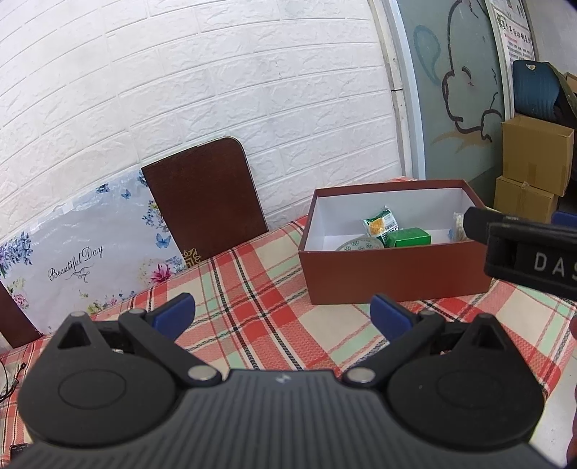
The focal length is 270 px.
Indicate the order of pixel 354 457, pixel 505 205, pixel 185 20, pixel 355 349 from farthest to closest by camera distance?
1. pixel 505 205
2. pixel 185 20
3. pixel 355 349
4. pixel 354 457

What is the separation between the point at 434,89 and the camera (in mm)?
696

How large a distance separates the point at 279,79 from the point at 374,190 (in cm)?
32.6

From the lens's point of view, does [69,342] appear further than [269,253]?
No

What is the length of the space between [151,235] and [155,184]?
10.6 centimetres

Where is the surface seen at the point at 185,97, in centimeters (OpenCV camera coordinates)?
(-19.4, -27.5, 47.2)

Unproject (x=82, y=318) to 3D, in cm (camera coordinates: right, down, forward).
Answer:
(-7.3, 3.1, 7.5)

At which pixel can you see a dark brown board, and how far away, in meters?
(205, 197), 0.541 meters

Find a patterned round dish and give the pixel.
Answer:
(359,246)

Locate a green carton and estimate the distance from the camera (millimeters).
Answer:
[409, 237], 392 millimeters

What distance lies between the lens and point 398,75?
2.065 feet

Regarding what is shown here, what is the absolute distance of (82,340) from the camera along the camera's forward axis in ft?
0.238

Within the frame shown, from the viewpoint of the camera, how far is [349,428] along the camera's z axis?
4.3 cm

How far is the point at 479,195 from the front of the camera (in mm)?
1014

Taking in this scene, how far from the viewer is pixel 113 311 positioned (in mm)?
485

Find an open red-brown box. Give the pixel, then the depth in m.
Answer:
(392,273), 0.322 m

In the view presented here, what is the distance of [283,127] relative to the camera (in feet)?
1.903

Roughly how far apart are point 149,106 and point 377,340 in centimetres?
56.3

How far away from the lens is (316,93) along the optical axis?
58.0 centimetres

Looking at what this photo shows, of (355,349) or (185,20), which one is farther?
(185,20)

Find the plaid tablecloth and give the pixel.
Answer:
[260, 289]

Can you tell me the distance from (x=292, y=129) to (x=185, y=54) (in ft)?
0.972
